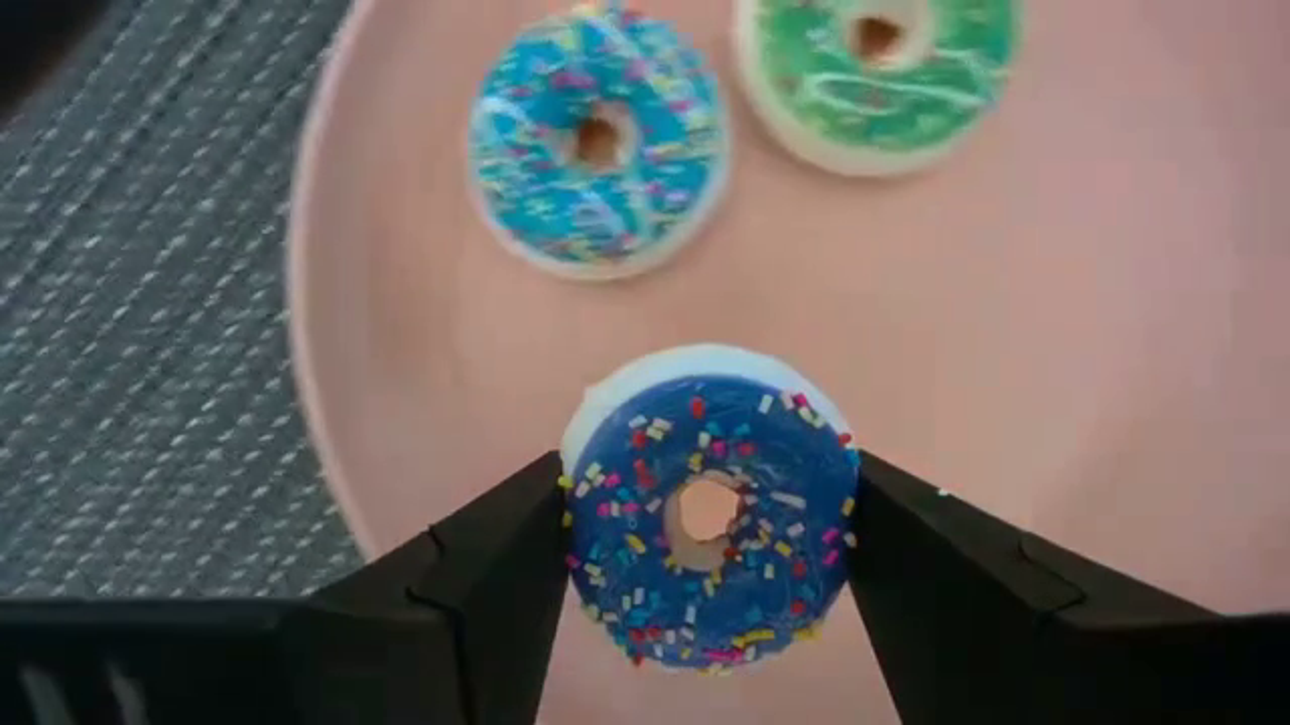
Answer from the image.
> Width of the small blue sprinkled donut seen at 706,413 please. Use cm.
4.0 cm
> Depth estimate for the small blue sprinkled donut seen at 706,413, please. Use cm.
9.0 cm
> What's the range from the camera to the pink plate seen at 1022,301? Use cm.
13.1 cm
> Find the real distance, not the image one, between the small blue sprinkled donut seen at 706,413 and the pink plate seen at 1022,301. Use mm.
82 mm
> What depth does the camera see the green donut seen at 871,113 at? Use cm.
11.5 cm
